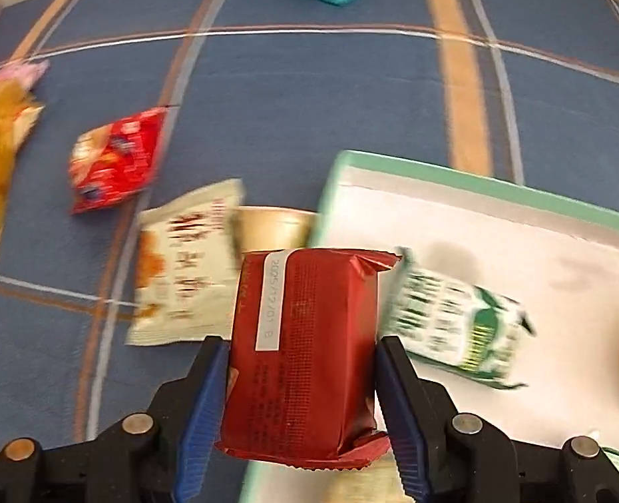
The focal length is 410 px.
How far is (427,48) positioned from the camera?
274 millimetres

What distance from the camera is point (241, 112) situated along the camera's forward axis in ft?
0.852

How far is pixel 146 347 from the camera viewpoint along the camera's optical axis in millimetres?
206

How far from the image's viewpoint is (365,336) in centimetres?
11.2

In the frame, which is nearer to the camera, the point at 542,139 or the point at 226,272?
the point at 226,272

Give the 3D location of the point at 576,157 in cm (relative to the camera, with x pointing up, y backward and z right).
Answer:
(6.3, -23.5, 18.5)

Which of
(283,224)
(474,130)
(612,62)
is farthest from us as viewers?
(612,62)

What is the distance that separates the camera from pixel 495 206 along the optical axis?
21.5 cm

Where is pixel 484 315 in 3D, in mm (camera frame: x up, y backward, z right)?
(-30, -174, 80)

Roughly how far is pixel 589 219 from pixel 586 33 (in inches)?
9.27

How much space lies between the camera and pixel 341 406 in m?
0.102

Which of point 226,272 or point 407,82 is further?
point 407,82

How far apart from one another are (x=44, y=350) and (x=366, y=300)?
204 millimetres

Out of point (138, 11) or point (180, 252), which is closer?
point (180, 252)

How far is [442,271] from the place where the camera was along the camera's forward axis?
0.695ft

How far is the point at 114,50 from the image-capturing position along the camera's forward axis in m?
0.298

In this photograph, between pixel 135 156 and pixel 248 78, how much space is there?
107 mm

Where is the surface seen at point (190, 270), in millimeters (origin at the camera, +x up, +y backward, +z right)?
(-10, -204, -61)

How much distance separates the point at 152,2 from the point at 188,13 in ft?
0.186

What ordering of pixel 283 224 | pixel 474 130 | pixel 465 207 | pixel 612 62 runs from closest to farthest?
pixel 283 224, pixel 465 207, pixel 474 130, pixel 612 62

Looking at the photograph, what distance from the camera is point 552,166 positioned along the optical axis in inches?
9.19

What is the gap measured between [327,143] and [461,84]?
11.0 centimetres

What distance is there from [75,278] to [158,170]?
8.7 centimetres
